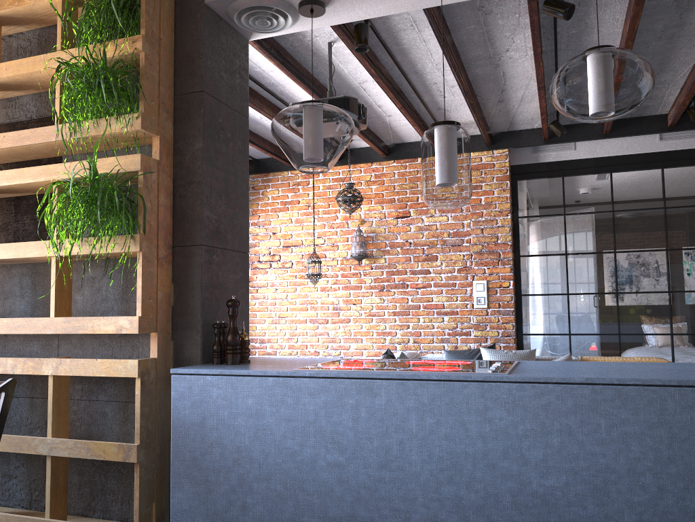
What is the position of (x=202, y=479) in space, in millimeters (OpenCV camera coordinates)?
(-540, 799, 2244)

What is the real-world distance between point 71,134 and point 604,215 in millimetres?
4654

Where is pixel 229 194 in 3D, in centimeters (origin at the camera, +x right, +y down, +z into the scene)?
(-55, -32, 278)

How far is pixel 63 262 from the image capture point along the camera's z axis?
8.56ft

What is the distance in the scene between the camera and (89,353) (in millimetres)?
2719

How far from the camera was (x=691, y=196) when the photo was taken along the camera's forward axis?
210 inches

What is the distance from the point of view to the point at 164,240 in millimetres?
2553

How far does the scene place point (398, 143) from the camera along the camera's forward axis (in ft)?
19.8

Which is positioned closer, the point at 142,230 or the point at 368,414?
the point at 368,414

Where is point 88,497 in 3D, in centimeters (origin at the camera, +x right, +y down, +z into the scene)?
(-115, 103, 266)

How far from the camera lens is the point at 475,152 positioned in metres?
5.81

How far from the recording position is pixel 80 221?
2.24 m

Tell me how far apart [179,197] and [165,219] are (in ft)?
0.39

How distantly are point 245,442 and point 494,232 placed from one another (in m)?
4.03

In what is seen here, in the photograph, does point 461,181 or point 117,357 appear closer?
point 461,181

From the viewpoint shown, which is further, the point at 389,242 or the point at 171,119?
the point at 389,242

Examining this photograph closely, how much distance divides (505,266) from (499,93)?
1.68m

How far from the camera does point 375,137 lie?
18.7 ft

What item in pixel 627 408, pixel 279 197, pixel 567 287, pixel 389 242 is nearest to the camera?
pixel 627 408

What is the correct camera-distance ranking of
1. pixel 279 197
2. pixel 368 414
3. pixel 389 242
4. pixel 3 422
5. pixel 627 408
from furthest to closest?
pixel 279 197 > pixel 389 242 > pixel 3 422 > pixel 368 414 > pixel 627 408

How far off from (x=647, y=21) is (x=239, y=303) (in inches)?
115

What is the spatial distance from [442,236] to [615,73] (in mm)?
3805

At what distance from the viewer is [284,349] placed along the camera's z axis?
635cm
